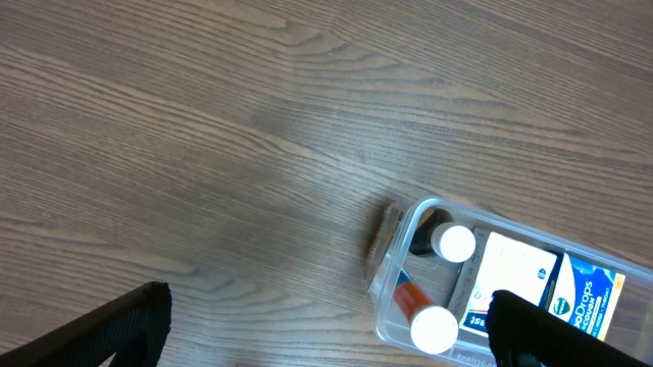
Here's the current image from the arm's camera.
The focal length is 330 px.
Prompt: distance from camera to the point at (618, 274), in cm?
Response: ~36.8 cm

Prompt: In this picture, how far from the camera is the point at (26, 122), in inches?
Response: ~13.1 in

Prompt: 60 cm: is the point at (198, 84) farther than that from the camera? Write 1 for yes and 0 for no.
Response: 0

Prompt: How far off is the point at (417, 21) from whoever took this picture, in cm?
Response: ~36.8 cm

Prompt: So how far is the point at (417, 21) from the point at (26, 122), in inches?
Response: ~16.7 in

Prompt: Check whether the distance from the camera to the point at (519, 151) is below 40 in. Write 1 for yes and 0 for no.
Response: 1

